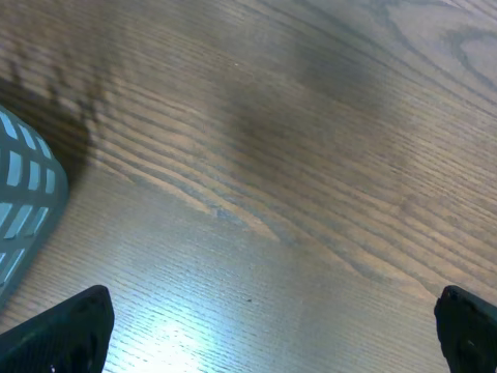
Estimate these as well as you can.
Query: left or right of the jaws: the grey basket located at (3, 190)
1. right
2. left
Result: 2
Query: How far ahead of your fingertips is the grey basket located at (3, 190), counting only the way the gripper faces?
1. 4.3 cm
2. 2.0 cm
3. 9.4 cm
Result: 3
